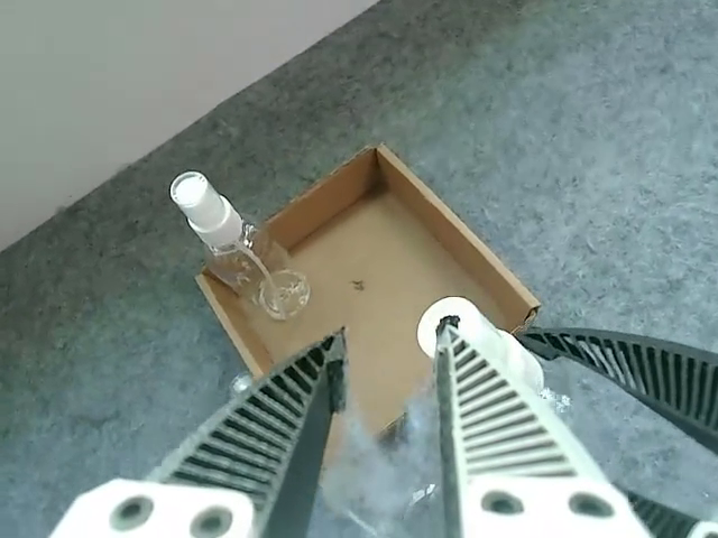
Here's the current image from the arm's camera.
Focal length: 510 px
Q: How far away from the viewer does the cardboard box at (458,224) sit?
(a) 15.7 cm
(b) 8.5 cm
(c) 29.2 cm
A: c
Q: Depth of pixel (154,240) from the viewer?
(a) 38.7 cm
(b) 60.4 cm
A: a
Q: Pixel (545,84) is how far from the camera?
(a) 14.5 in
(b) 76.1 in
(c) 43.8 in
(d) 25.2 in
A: a
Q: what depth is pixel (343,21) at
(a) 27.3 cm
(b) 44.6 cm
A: b
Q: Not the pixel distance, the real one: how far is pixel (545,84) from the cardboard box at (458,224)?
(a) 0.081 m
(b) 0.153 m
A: b
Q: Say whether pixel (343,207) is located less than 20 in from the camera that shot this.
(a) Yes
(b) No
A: a
